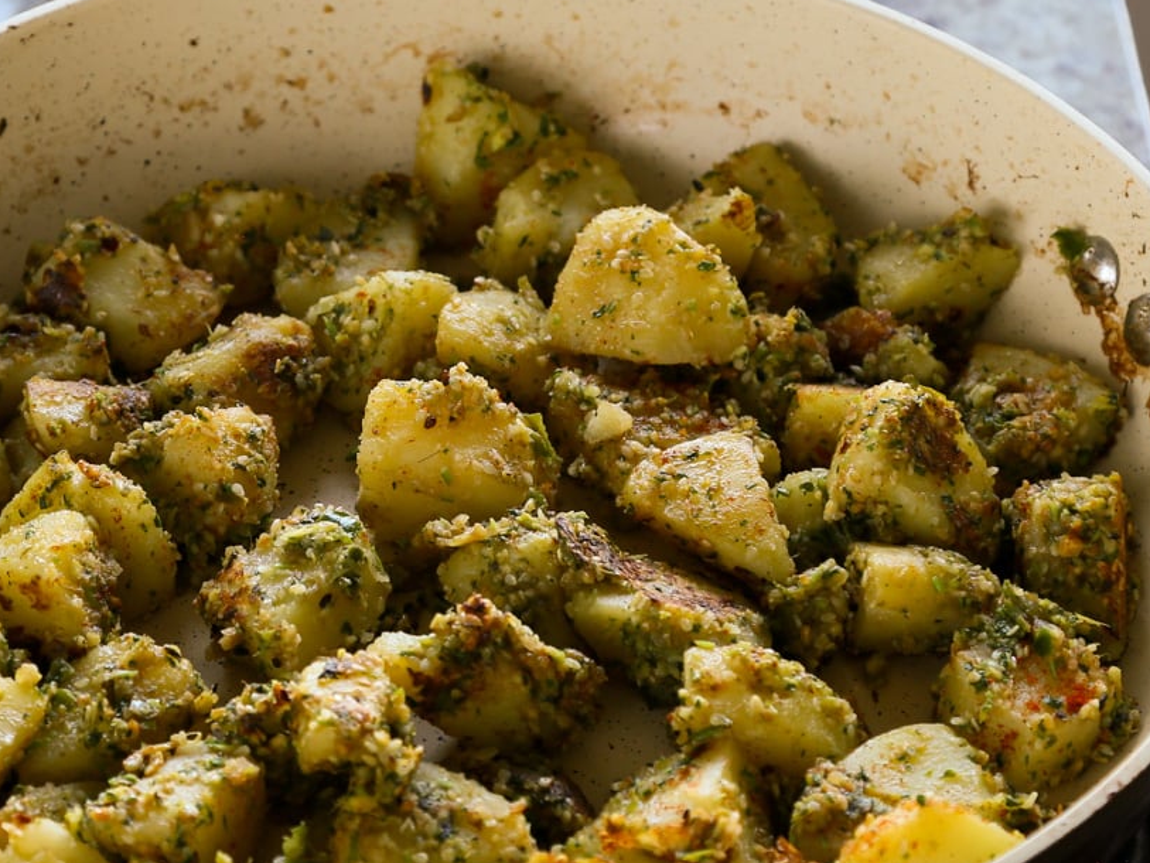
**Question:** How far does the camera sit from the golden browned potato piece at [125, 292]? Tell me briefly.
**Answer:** Depth: 54.0 centimetres.

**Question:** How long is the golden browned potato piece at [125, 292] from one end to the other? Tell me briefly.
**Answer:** I'd guess 3.6 centimetres.

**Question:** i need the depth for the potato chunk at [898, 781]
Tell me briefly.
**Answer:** It's 45.7 centimetres away.

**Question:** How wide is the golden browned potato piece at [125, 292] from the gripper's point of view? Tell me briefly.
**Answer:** About 2.3 centimetres.

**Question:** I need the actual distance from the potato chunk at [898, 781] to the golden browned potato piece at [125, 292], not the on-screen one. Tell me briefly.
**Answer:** They're about 17.7 centimetres apart.

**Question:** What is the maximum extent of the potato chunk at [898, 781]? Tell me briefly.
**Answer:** 3.8 centimetres or so.

